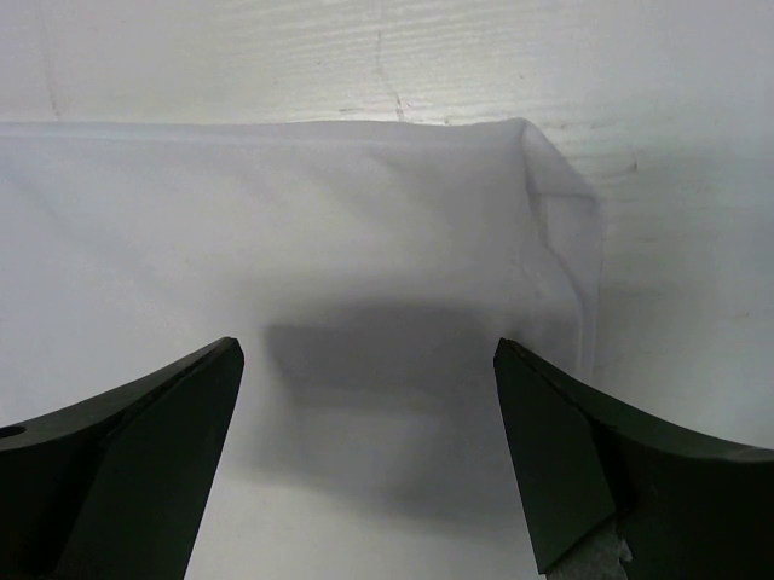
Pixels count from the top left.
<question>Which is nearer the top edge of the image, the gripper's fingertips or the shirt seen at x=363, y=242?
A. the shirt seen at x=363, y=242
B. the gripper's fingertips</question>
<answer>A.</answer>
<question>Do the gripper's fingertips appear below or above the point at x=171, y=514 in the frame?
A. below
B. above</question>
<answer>B.</answer>
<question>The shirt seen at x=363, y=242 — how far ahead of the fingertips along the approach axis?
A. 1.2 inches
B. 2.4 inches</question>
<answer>A.</answer>
